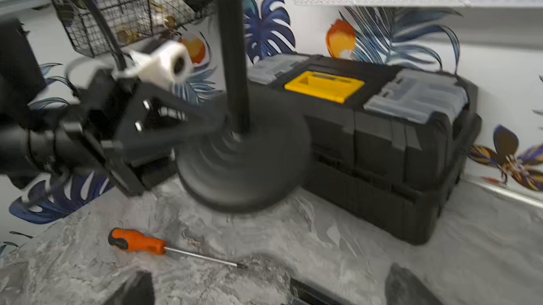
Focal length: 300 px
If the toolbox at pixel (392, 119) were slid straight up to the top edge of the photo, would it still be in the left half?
No

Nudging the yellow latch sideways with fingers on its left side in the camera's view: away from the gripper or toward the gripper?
Away from the gripper

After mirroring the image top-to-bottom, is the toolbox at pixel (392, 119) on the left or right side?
Right

